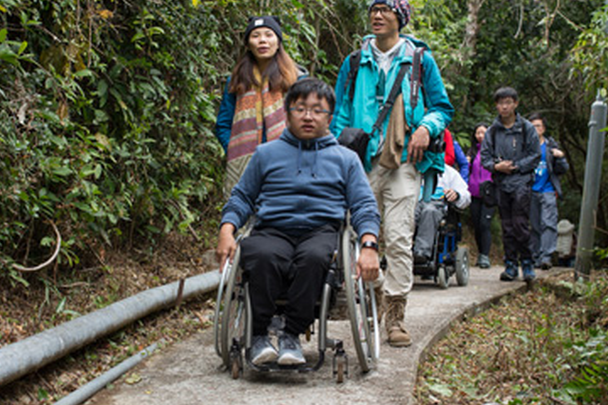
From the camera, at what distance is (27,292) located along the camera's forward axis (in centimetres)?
458

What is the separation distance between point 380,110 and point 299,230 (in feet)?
3.69

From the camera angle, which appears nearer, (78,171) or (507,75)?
(78,171)

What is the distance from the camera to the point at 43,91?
449 centimetres

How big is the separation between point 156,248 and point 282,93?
5.67 ft

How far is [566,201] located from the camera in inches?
610

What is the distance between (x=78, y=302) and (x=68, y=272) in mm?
333

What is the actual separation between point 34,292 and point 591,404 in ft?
9.62

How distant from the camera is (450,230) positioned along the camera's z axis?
27.6ft

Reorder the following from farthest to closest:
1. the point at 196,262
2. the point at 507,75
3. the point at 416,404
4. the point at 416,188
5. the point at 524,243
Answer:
1. the point at 507,75
2. the point at 524,243
3. the point at 196,262
4. the point at 416,188
5. the point at 416,404

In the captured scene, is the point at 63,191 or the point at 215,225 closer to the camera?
the point at 63,191

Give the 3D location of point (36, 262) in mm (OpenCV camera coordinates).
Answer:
(-1529, 342, 4766)

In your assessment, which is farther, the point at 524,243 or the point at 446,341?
the point at 524,243

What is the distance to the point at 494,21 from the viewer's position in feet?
53.4

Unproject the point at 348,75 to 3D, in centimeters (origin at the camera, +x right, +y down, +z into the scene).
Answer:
(27, -79, 528)

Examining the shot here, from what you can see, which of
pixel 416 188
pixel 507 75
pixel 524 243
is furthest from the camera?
pixel 507 75

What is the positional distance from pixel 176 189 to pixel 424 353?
6.82 ft

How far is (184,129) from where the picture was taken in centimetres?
612

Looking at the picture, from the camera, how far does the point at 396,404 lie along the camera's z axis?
148 inches

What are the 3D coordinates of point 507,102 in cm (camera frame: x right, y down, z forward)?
(203, -100, 866)

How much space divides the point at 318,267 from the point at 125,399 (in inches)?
42.7

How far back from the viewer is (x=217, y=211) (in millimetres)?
7677

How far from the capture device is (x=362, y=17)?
9655 mm
